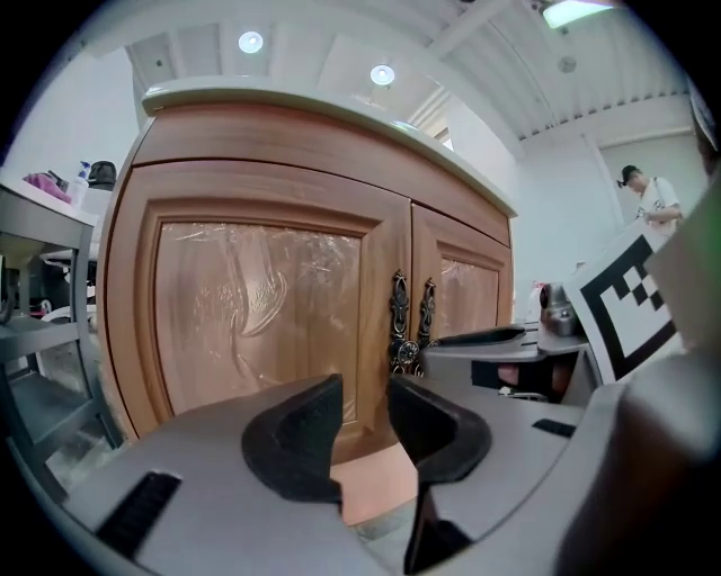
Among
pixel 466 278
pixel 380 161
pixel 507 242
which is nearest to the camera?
pixel 380 161

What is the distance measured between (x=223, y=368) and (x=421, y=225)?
0.750 feet

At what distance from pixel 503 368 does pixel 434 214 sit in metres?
0.173

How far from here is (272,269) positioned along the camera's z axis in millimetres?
119

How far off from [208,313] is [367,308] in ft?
0.419

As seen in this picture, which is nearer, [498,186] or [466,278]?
[466,278]

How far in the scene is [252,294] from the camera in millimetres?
114

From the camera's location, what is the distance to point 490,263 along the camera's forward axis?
0.824ft

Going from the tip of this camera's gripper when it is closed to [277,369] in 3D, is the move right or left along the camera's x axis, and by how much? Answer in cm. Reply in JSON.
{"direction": "left", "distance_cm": 7.6}

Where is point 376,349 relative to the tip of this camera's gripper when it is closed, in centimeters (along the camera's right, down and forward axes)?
(0.5, 0.2, 4.1)

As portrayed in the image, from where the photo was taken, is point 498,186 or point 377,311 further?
point 498,186

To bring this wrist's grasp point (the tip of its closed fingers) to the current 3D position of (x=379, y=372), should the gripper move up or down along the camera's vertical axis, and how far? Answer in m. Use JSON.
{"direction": "down", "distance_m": 0.027}

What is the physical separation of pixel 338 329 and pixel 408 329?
0.069 metres

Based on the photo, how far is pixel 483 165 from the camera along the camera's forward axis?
221.1cm

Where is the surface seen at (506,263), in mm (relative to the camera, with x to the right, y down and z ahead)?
(285, -51, 277)

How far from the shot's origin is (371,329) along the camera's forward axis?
0.150m

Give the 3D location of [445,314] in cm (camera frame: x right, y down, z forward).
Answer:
(10.5, 3.2, 20.2)

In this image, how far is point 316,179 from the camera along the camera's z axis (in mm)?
126

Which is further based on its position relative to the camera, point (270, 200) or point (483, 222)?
point (483, 222)

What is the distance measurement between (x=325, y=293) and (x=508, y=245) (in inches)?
14.82

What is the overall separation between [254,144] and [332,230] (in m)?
0.102

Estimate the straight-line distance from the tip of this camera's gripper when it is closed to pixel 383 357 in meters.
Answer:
0.047

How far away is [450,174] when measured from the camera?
19.8 cm

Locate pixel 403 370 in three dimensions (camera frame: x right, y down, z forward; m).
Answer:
(0.038, 0.076, 0.147)

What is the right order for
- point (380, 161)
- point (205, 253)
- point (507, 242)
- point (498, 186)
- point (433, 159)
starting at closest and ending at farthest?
1. point (205, 253)
2. point (380, 161)
3. point (433, 159)
4. point (507, 242)
5. point (498, 186)

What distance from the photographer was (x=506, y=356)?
10.1 cm

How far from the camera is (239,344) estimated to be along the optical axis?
0.361 feet
